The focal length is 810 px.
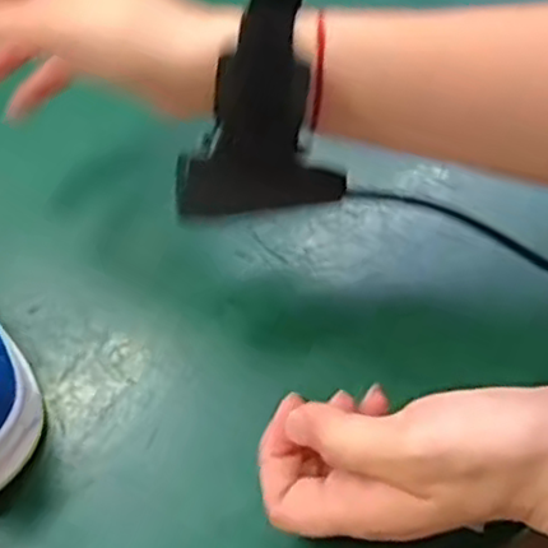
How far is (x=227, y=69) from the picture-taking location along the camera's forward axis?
0.311 metres

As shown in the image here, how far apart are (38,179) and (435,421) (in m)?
0.270

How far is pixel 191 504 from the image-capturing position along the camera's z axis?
1.225ft

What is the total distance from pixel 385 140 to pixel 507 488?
13.9 cm

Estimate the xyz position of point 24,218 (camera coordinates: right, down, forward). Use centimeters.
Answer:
(-14.0, -3.1, 44.6)

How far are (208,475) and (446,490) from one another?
0.128 metres

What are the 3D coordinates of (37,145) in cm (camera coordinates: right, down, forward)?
(-13.8, -7.4, 45.8)

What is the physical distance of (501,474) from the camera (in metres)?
0.284

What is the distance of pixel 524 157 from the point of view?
33.1 centimetres

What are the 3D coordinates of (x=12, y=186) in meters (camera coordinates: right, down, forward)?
(-0.150, -0.050, 0.451)

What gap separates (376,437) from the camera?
0.965 feet

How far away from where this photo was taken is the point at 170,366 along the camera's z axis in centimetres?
40.7

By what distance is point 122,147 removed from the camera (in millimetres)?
454

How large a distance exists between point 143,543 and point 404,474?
0.134 m

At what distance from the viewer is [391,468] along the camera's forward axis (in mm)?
291

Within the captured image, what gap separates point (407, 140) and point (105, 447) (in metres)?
0.195

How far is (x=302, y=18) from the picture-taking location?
0.311 metres

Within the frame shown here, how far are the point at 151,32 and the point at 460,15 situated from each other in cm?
12.0
